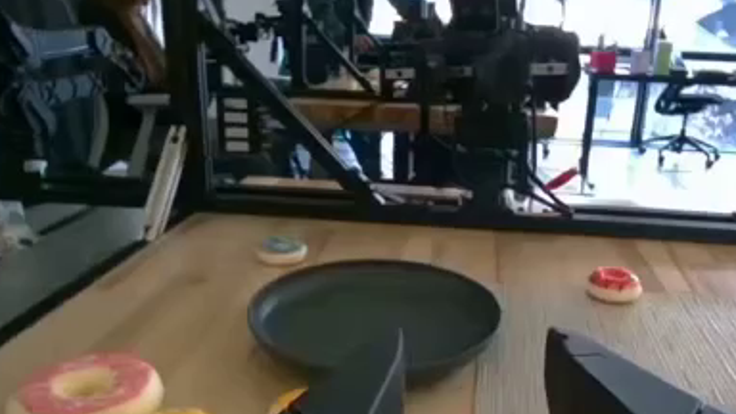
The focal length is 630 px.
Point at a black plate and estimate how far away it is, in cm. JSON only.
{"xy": [347, 299], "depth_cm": 53.6}
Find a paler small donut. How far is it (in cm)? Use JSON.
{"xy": [75, 411], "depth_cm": 34.7}
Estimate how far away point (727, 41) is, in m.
4.407
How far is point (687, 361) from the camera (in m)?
0.473
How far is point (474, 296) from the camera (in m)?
0.524
